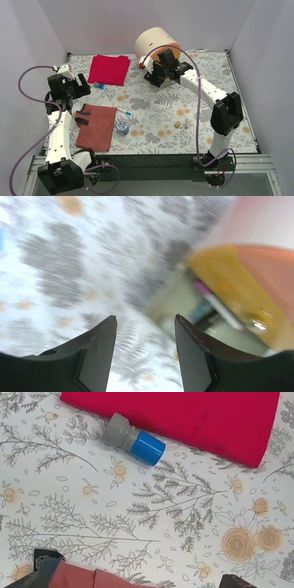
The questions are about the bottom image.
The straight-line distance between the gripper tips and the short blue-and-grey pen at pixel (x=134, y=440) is 0.24 m.
